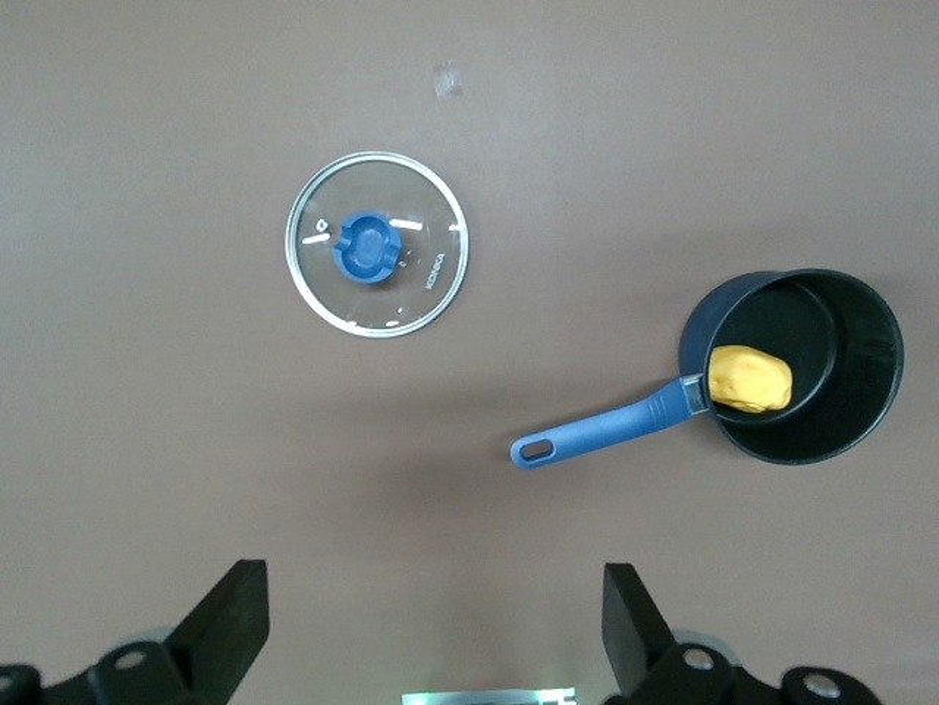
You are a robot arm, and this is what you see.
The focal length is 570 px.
Does the blue knob measure wider than 0.97 in across? Yes or no?
yes
